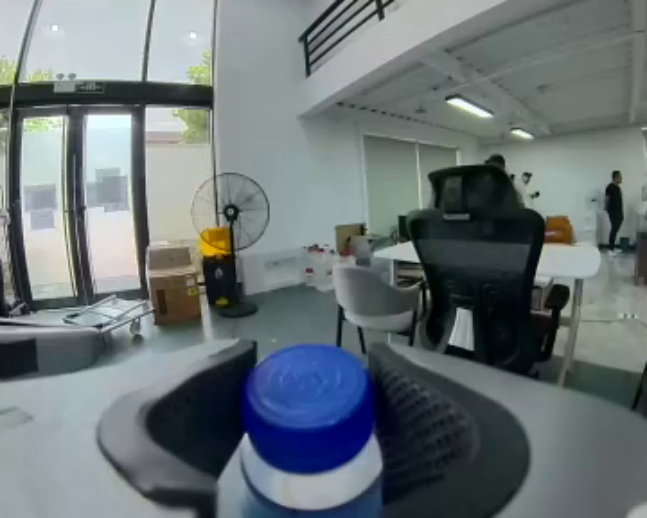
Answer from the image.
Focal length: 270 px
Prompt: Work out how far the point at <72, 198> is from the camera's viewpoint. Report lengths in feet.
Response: It's 8.0 ft away.

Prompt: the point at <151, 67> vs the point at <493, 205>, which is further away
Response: The point at <151, 67>, by depth.

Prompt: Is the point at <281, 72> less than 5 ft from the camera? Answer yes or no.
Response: no

